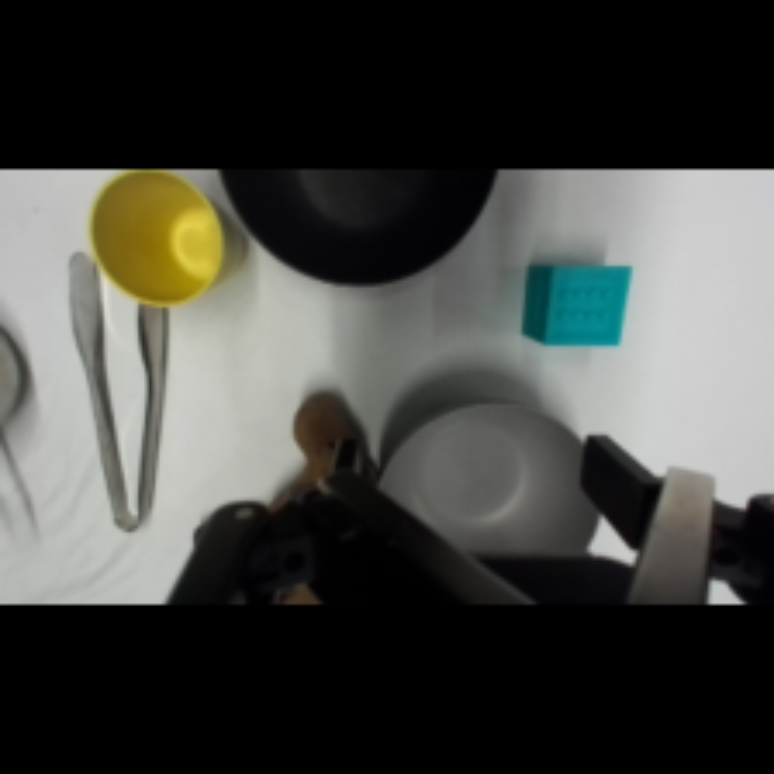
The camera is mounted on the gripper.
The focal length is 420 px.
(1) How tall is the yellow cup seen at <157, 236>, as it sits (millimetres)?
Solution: Its top is 80 mm up.
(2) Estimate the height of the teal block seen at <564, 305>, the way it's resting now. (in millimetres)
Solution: I'd say 51 mm.
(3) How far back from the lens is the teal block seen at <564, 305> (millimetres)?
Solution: Roughly 290 mm from the viewpoint.
